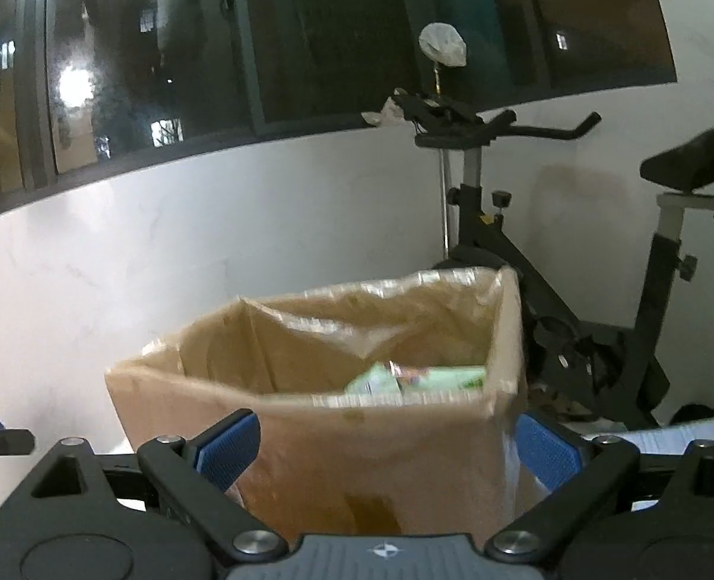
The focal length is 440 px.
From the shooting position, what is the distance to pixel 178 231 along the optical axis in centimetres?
116.2

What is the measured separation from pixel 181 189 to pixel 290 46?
668 millimetres

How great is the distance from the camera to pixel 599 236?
112.7cm

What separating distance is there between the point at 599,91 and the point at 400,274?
883mm

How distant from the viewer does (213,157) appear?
1191 mm

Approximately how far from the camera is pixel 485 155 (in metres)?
1.438

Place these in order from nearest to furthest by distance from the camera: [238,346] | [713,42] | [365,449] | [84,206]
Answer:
[365,449] < [238,346] < [713,42] < [84,206]

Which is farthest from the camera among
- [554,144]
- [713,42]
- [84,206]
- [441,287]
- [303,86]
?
[303,86]

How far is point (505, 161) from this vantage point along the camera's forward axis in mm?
1370

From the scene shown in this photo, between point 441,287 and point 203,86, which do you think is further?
point 203,86

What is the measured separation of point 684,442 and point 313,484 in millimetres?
415

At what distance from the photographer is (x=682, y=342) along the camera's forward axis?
0.955 metres

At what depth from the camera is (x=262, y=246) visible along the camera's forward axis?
1.290m

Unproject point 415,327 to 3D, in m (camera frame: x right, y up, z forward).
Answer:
(0.052, -0.034, 0.394)

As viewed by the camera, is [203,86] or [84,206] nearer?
[84,206]

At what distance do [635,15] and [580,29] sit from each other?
0.736 feet

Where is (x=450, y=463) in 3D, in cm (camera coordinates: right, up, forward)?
(4.3, -8.1, 19.4)

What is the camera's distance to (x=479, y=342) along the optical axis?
370 millimetres

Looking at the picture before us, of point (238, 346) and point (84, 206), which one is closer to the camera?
point (238, 346)

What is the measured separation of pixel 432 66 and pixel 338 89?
40.4 cm

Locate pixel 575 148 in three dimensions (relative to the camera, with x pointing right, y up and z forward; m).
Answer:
(0.615, 0.410, 1.114)

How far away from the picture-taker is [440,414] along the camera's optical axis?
18.9 centimetres

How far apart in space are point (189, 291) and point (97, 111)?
65.8 centimetres
